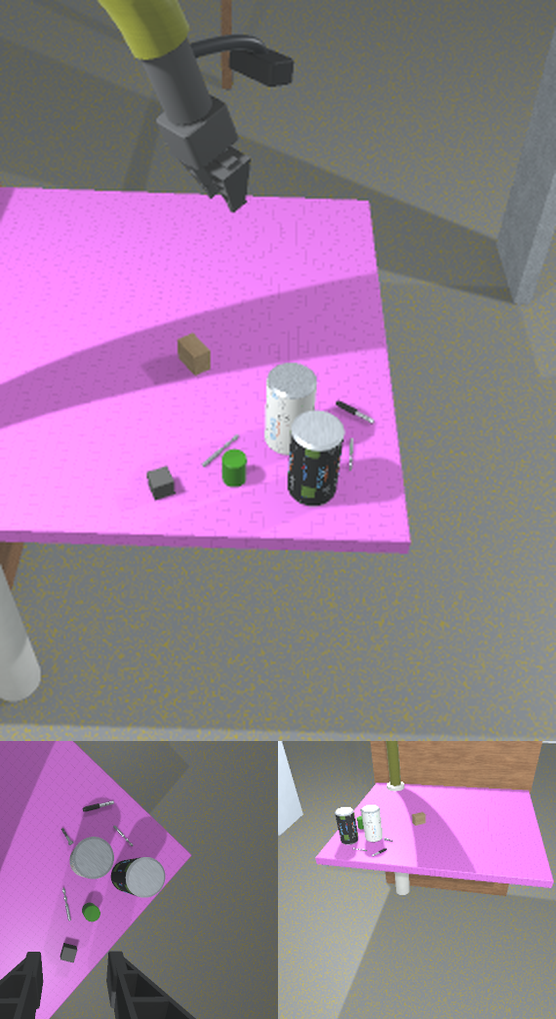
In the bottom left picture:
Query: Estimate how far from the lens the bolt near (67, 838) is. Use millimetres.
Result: 482 millimetres
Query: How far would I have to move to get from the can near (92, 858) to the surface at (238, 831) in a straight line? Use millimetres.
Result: 1199 millimetres
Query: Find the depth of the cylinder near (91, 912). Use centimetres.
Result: 46.6 centimetres
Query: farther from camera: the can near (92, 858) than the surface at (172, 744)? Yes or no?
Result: No
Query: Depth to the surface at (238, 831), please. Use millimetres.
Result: 1439 millimetres
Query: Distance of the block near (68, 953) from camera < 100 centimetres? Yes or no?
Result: Yes
